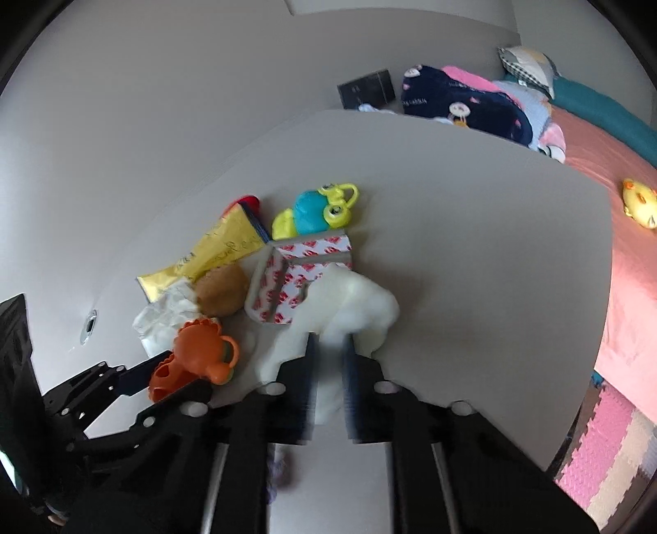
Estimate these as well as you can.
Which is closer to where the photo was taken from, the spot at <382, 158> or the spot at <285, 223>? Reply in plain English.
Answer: For the spot at <382, 158> versus the spot at <285, 223>, closer to the camera is the spot at <285, 223>.
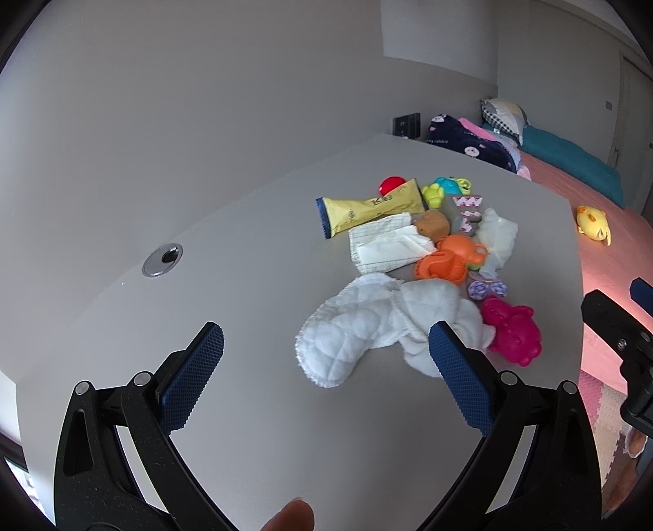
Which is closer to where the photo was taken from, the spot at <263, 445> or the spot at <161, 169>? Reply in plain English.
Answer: For the spot at <263, 445> versus the spot at <161, 169>, closer to the camera is the spot at <263, 445>.
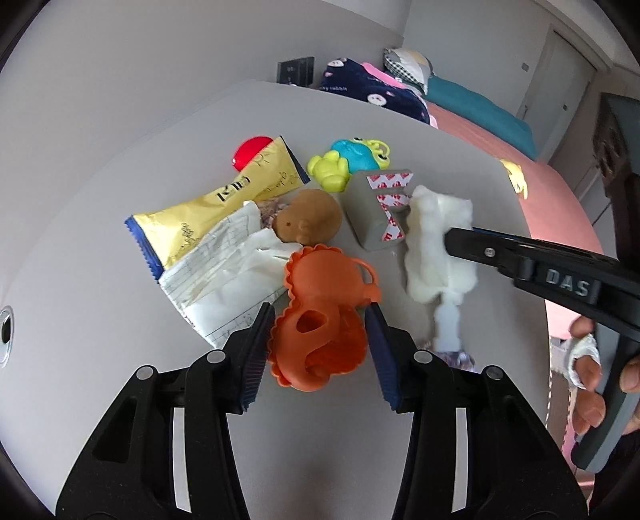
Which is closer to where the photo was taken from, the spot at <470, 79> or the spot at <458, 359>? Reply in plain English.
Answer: For the spot at <470, 79> versus the spot at <458, 359>, closer to the camera is the spot at <458, 359>.
